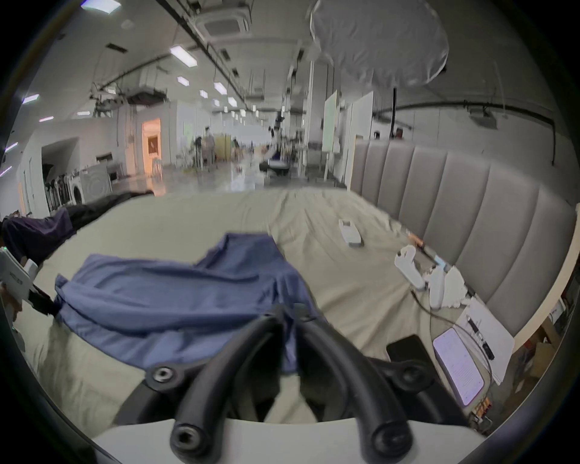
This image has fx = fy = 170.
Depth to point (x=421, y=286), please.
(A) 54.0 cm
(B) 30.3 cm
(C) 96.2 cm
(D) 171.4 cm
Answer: (B) 30.3 cm
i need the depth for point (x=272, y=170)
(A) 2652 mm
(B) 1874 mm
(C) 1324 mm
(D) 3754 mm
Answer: (D) 3754 mm
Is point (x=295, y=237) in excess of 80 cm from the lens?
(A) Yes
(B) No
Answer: (B) No
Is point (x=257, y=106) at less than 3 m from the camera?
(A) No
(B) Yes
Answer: (A) No
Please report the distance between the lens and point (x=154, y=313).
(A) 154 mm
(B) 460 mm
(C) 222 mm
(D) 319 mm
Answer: (C) 222 mm
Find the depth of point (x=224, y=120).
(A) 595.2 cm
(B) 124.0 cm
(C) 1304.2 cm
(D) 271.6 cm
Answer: (A) 595.2 cm
